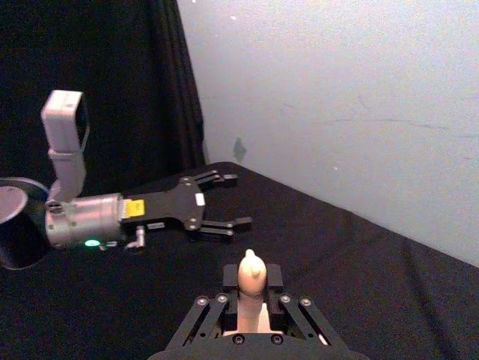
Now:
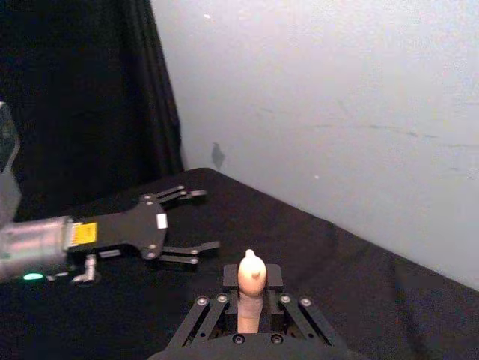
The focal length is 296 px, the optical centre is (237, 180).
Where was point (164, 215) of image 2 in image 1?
[201, 194]
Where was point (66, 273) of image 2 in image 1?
[116, 243]
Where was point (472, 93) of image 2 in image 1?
out of view
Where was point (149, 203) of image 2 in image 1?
[188, 184]
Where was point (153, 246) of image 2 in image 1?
[193, 219]
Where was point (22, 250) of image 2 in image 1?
[85, 220]
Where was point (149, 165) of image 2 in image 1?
[173, 159]
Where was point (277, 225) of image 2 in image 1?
[297, 212]
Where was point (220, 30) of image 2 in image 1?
[245, 31]
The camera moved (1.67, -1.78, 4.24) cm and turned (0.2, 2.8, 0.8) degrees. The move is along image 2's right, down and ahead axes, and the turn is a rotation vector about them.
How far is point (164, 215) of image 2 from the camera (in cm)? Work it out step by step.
Same point in image 1: (201, 194)
Lens distortion: small
With the camera's turn undone = (201, 194) rotated by (-0.2, -2.8, -0.8) degrees = (186, 196)
Parallax in x = 186 − 164 = 22 px
Pixels from centre = 186 − 237 = -51 px
Depth = (focal length × move right − pixels from centre × move ahead) ÷ parallax = (296 × 1.67 − (-51) × 4.24) ÷ 22 = (494.32 − (-216.24)) ÷ 22 = 710.56 ÷ 22 = 32.3 cm
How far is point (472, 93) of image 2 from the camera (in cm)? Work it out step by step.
Same point in image 1: out of view, so can't triangulate
Depth by eye ≈ 29.6 cm
